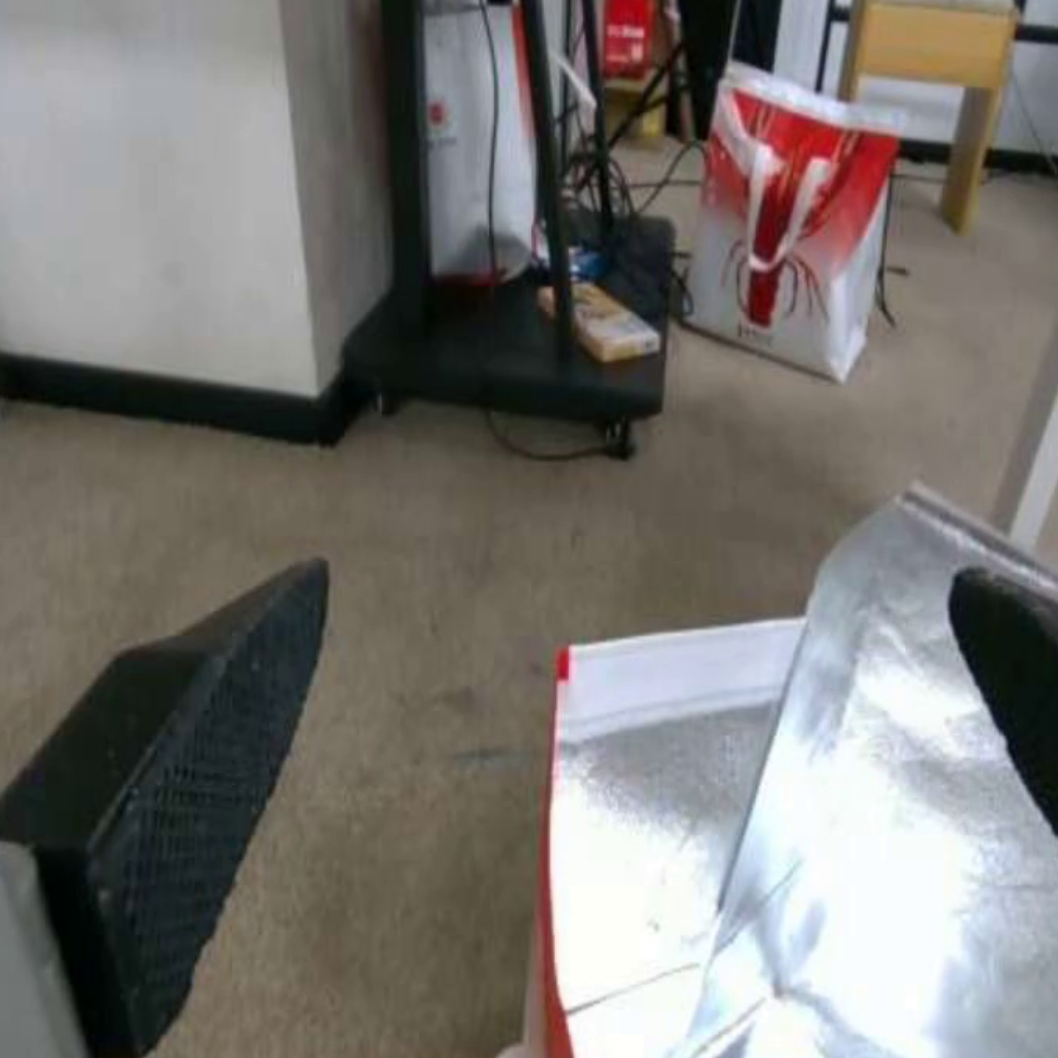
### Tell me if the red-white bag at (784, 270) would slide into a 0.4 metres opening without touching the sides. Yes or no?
Yes.

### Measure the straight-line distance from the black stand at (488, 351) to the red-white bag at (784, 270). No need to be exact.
0.49 metres.

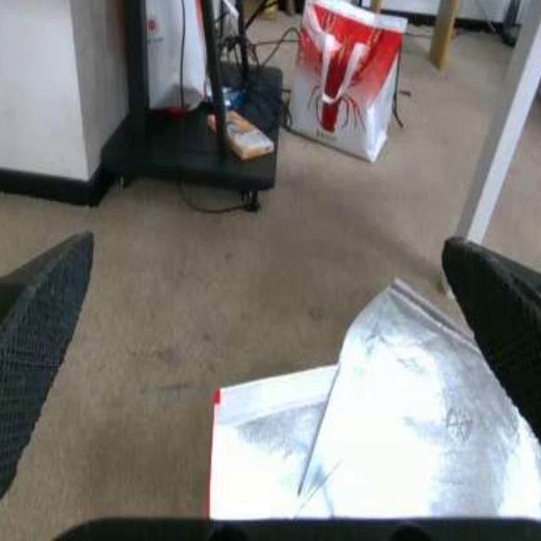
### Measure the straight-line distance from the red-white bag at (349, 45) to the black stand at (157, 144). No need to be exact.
0.57 metres.

